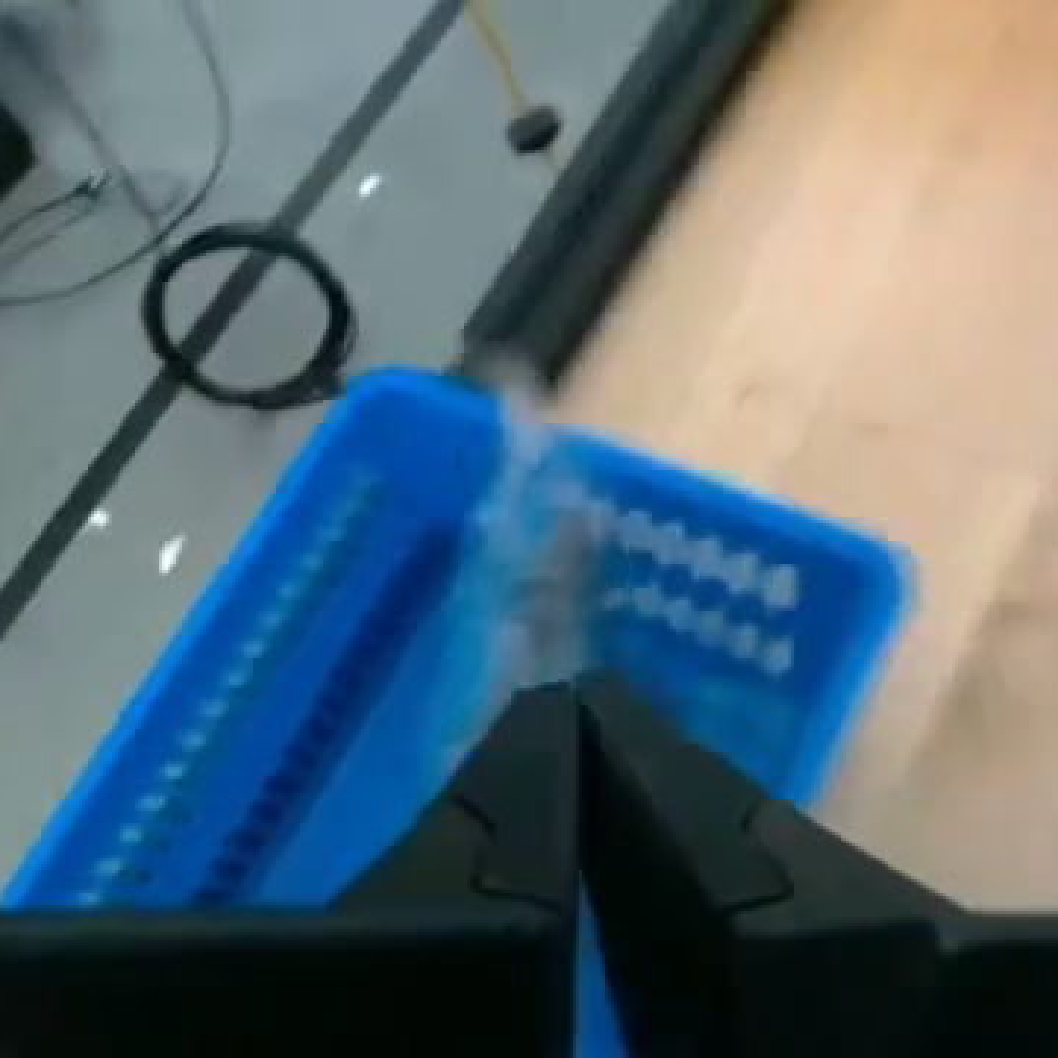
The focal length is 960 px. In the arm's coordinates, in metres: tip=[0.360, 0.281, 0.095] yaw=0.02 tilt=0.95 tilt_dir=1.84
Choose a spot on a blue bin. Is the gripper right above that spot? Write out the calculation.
Blue bin: pixel (265, 768)
Going straight down, the gripper lands at: (682, 878)
Gap right in the picture ≈ -0.079 m
Gap up in the picture ≈ 0.023 m
Picture right, in the arm's axes = (cos(yaw), sin(yaw)) = (cos(0.02), sin(0.02)) = (1.000, 0.020)
Picture up, in the arm's axes = (-sin(yaw), cos(yaw)) = (-0.020, 1.000)
Move = gap right * picture right + gap up * picture up = -0.079 * (1.000, 0.020) + 0.023 * (-0.020, 1.000) = (-0.079, 0.021) m
Target = tip + move = (0.360, 0.281) + (-0.079, 0.021) = (0.281, 0.302) m
Length of the move = sqrt((-0.079)^2 + 0.021^2) = 0.082 m
Lined up (within 0.02 m)? 0.082 >= 0.02, so no
